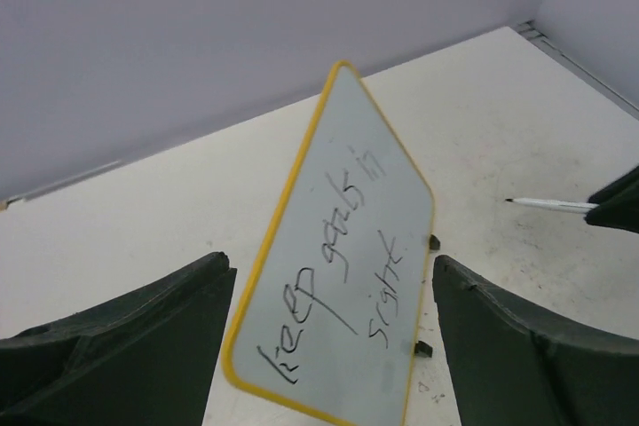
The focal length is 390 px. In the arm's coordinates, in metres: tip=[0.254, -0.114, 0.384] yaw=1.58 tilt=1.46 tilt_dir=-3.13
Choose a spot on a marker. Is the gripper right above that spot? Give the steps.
Marker: at (553, 204)
Spot straight below the gripper: (337, 376)
Offset right in the picture ≈ 0.199 m
Offset up in the picture ≈ 0.138 m
Picture right, in the arm's axes = (cos(yaw), sin(yaw)) = (cos(1.58), sin(1.58)) = (-0.009, 1.000)
Picture up, in the arm's axes = (-sin(yaw), cos(yaw)) = (-1.000, -0.009)
Move = offset right × picture right + offset up × picture up = 0.199 × (-0.009, 1.000) + 0.138 × (-1.000, -0.009) = (-0.140, 0.198) m
Goal = tip + move = (0.254, -0.114) + (-0.140, 0.198) = (0.114, 0.084) m
Distance to move = √((-0.140)² + 0.198²) = 0.242 m
Lined up (within 0.02 m)? 0.242 ≥ 0.02, so no
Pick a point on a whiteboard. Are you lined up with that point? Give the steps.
Whiteboard: at (318, 351)
Spot straight below the gripper: (337, 376)
Offset right in the picture ≈ -0.017 m
Offset up in the picture ≈ 0.016 m
Picture right, in the arm's axes = (cos(yaw), sin(yaw)) = (cos(1.58), sin(1.58)) = (-0.009, 1.000)
Picture up, in the arm's axes = (-sin(yaw), cos(yaw)) = (-1.000, -0.009)
Move = offset right × picture right + offset up × picture up = -0.017 × (-0.009, 1.000) + 0.016 × (-1.000, -0.009) = (-0.016, -0.017) m
Goal = tip + move = (0.254, -0.114) + (-0.016, -0.017) = (0.238, -0.131) m
Distance to move = √((-0.016)² + (-0.017)²) = 0.023 m
Lined up (within 0.02 m)? 0.023 ≥ 0.02, so no
